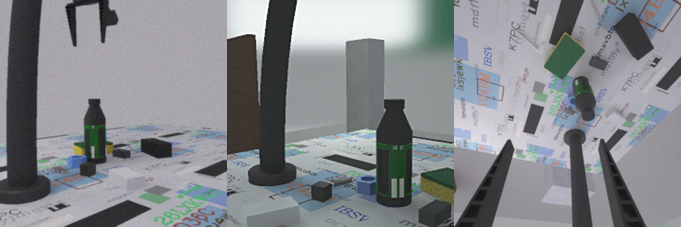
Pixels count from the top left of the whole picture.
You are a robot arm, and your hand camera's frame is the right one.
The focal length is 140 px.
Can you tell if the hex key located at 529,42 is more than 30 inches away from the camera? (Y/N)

N.

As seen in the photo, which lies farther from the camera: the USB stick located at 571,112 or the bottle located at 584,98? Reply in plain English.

Between the USB stick located at 571,112 and the bottle located at 584,98, the more distant from the lens is the USB stick.

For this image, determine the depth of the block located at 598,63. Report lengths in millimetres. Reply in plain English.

The block located at 598,63 lies at roughly 383 millimetres from the camera.

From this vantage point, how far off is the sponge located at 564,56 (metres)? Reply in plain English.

The camera sees the sponge located at 564,56 at a depth of 0.357 metres.

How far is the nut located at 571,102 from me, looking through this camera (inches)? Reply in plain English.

In this image, the depth of the nut located at 571,102 is roughly 18.3 inches.

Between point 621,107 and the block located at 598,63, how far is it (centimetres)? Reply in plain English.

The estimated distance from point 621,107 to the block located at 598,63 is 19.6 centimetres.

